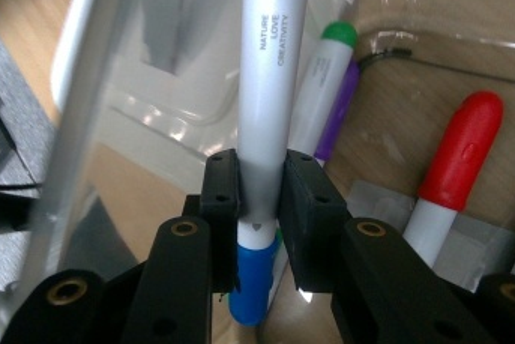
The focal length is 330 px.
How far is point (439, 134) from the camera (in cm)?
14.6
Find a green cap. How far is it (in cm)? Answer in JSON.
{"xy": [340, 33], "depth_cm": 13.1}
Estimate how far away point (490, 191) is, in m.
0.139
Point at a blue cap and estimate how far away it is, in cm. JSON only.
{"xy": [252, 284], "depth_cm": 12.0}
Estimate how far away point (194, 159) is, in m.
0.187
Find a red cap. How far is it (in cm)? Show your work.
Position in the image: (460, 156)
Opposite edges: (439, 203), (488, 92)
Size in the image = √((488 − 439)² + (203 − 92)²) = 121 px
True size ≈ 4.7 cm
Depth = focal length × true size ÷ size in the image = 330 × 4.7 ÷ 121 = 12.8 cm
